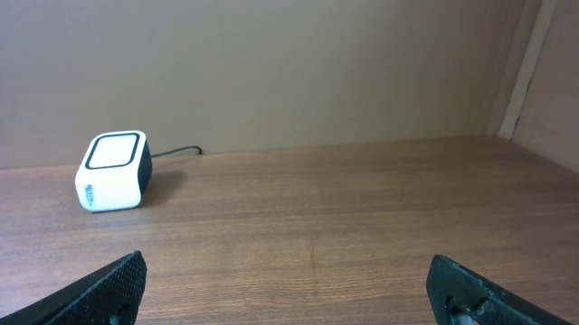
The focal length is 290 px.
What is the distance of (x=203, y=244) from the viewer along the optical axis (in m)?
0.374

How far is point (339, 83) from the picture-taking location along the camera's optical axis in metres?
0.583

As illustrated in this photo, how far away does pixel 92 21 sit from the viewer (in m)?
0.498

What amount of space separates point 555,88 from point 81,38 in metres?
0.860

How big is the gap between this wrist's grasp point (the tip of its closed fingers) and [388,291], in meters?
0.252

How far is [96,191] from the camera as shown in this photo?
1.415ft

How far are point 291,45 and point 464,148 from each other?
0.408 meters

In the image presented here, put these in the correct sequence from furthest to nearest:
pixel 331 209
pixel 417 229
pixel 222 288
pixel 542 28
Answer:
pixel 542 28 → pixel 331 209 → pixel 417 229 → pixel 222 288

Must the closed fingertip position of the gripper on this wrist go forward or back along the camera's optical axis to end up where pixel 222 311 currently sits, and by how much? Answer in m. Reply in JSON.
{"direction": "forward", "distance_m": 0.193}

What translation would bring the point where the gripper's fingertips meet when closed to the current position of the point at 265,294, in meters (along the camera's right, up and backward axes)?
(-0.022, -0.104, -0.208)

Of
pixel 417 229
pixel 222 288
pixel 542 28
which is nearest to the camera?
pixel 222 288

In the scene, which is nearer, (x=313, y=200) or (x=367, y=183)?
(x=313, y=200)

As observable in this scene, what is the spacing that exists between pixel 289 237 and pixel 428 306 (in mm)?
172

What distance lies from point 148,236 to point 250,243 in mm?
140

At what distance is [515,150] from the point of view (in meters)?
0.584

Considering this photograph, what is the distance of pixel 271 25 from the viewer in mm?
525

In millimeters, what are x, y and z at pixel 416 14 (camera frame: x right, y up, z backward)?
(238, 270, -535)

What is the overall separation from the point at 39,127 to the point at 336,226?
606 millimetres

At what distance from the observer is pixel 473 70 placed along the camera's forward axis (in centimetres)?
59.1

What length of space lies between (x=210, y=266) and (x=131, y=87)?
39.7 cm

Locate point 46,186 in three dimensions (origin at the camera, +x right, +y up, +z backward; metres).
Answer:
(-0.435, -0.045, -0.526)

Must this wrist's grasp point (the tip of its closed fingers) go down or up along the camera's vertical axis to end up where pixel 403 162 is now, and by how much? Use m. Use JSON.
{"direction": "up", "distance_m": 0.034}

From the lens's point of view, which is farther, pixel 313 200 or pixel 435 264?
pixel 313 200

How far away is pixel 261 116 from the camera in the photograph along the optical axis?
0.602 metres

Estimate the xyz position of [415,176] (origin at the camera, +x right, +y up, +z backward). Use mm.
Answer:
(223, -26, -508)

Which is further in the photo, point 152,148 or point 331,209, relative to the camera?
point 152,148

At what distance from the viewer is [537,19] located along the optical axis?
552 mm
